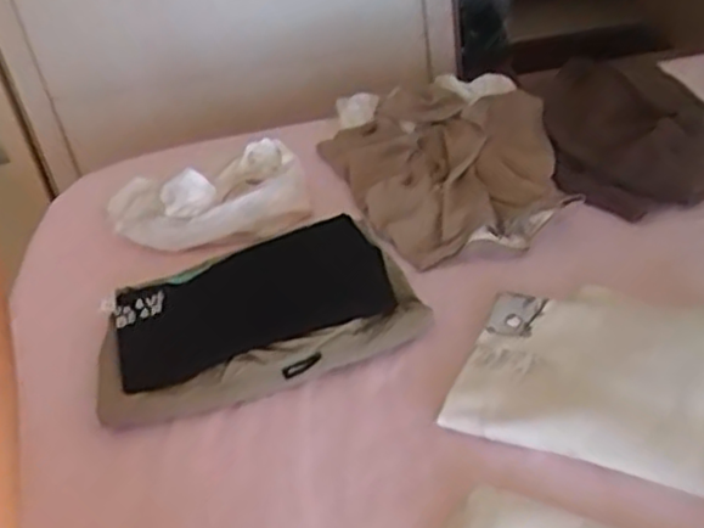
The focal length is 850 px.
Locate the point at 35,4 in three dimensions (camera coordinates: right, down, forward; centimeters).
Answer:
(-51.7, -42.5, 139.5)

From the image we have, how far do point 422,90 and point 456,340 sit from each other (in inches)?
17.82

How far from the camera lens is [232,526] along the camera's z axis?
0.647 meters

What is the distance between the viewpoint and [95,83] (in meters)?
1.462

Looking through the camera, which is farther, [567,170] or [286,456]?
[567,170]

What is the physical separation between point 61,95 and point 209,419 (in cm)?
94.1

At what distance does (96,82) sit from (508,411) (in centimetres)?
106.4

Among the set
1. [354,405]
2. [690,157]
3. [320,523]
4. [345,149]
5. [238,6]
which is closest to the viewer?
[320,523]

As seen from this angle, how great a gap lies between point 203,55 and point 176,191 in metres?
0.586

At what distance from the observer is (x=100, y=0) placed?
139.0 cm

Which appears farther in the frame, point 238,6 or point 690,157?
point 238,6

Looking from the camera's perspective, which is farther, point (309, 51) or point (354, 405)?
point (309, 51)

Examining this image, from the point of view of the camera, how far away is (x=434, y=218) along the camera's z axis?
2.924 feet

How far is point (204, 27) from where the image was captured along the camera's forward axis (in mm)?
1434

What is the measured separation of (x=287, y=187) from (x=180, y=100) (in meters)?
0.590

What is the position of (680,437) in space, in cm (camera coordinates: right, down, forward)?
(24.5, 12.9, 63.2)

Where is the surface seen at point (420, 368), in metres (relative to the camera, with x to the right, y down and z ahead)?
(0.059, 0.090, 0.734)

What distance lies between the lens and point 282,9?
141.9 centimetres

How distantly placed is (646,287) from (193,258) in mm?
469

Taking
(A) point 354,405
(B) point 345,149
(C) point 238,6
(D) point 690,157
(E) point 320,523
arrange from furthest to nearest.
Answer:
(C) point 238,6 > (B) point 345,149 > (D) point 690,157 > (A) point 354,405 > (E) point 320,523

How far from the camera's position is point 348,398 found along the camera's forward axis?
28.94 inches

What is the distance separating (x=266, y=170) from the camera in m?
1.015

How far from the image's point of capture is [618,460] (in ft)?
2.057
